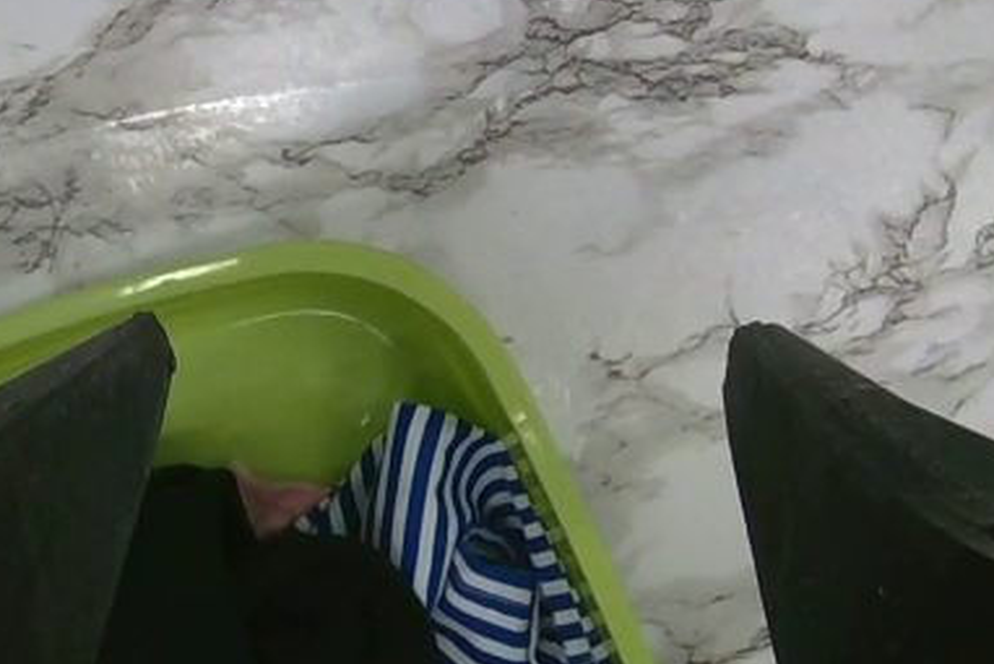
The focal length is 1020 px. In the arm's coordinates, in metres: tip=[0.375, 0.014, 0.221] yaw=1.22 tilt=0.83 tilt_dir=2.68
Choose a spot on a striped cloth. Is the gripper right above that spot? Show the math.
Striped cloth: pixel (438, 496)
Spot straight below the gripper: (415, 268)
Gap right in the picture ≈ 0.007 m
Gap up in the picture ≈ -0.074 m
Picture right, in the arm's axes = (cos(yaw), sin(yaw)) = (cos(1.22), sin(1.22)) = (0.344, 0.939)
Picture up, in the arm's axes = (-sin(yaw), cos(yaw)) = (-0.939, 0.344)
Move = gap right * picture right + gap up * picture up = 0.007 * (0.344, 0.939) + (-0.074) * (-0.939, 0.344) = (0.072, -0.019) m
Goal = tip + move = (0.375, 0.014) + (0.072, -0.019) = (0.447, -0.005) m
Distance to move = sqrt(0.072^2 + (-0.019)^2) = 0.074 m
Lined up (within 0.02 m)? 0.074 >= 0.02, so no
